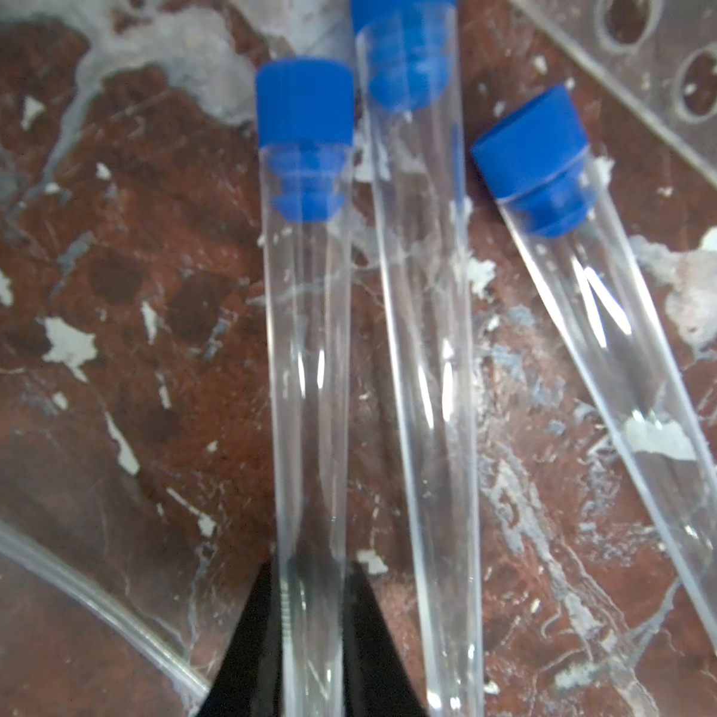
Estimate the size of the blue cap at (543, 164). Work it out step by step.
True span ≈ 2.2 cm
Endpoints: (511, 113), (580, 222)
Apparent span = sqrt((580 - 511)^2 + (222 - 113)^2) = 129 px
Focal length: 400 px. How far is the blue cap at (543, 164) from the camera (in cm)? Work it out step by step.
Depth = focal length * true span / apparent span = 400 * 2.2 / 129 = 6.8 cm
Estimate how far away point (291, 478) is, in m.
0.09
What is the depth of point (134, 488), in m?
0.09
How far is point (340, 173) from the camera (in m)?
0.07
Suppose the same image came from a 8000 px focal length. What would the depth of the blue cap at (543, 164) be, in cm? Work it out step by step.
Depth = focal length * true span / apparent span = 8000 * 2.2 / 129 = 136.4 cm
